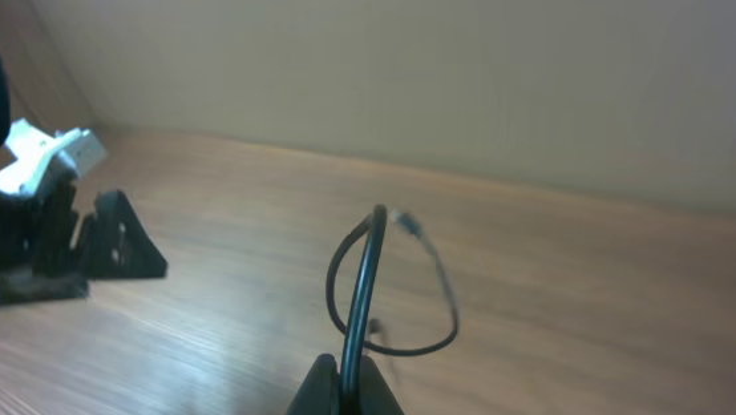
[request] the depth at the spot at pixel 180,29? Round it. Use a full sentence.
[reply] The spot at pixel 180,29 is at a depth of 69cm.
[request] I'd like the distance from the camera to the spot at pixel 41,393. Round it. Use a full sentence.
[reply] In this image, the depth of the spot at pixel 41,393 is roughly 44cm.
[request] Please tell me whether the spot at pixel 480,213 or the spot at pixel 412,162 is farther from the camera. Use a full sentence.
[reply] Checking the spot at pixel 480,213 against the spot at pixel 412,162, the farther from the camera turns out to be the spot at pixel 412,162.
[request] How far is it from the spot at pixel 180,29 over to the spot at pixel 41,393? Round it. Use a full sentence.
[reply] A string stretched from the spot at pixel 180,29 to the spot at pixel 41,393 would measure 55cm.
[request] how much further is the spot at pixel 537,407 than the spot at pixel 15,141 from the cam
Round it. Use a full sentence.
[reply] From the camera, the spot at pixel 537,407 is more distant than the spot at pixel 15,141 by 9cm.
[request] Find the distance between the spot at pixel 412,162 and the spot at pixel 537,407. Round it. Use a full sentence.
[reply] From the spot at pixel 412,162 to the spot at pixel 537,407 it is 40cm.
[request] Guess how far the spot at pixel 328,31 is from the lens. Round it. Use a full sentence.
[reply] The depth at the spot at pixel 328,31 is 60cm.
